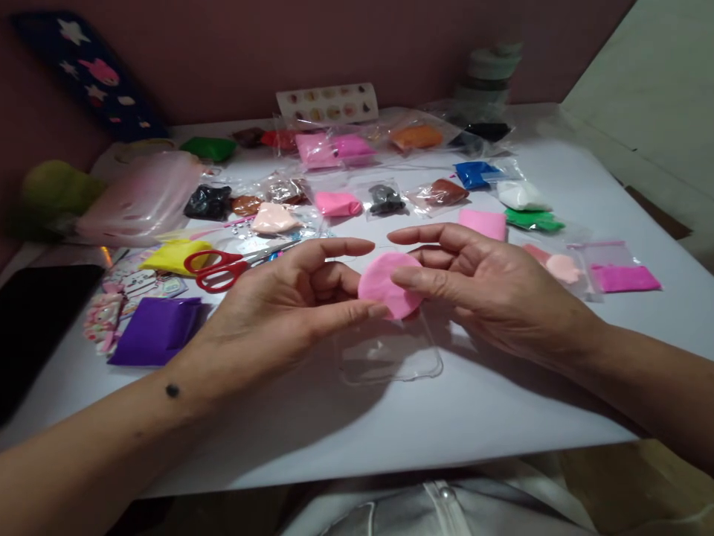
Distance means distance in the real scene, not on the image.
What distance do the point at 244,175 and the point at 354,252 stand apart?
27.7 cm

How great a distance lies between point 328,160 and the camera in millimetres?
312

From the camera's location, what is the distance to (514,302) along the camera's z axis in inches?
4.05

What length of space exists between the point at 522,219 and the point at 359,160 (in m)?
0.23

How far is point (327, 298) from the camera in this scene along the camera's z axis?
0.544 ft

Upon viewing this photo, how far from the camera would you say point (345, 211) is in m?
0.26

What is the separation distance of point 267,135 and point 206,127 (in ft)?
0.57

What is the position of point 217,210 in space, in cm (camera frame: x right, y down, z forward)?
(-15.6, -8.6, 27.3)

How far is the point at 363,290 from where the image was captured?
0.470 feet

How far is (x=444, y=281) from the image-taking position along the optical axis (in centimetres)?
11.7

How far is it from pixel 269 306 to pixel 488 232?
0.663ft

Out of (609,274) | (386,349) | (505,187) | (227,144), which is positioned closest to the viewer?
(386,349)

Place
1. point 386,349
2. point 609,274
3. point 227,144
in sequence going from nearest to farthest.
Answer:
point 386,349 < point 609,274 < point 227,144

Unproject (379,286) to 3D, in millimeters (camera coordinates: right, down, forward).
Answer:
(14, 15, 141)

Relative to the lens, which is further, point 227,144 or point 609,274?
point 227,144

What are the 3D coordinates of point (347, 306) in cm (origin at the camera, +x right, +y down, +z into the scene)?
(-0.5, 2.9, 13.3)

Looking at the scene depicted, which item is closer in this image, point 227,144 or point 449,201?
point 449,201

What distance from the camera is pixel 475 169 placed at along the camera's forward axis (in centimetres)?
28.8

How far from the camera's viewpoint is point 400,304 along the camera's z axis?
14.6 centimetres

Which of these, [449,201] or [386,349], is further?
[449,201]

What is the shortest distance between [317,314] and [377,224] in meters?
0.18

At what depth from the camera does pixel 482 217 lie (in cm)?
22.9

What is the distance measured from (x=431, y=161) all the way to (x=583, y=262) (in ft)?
0.81
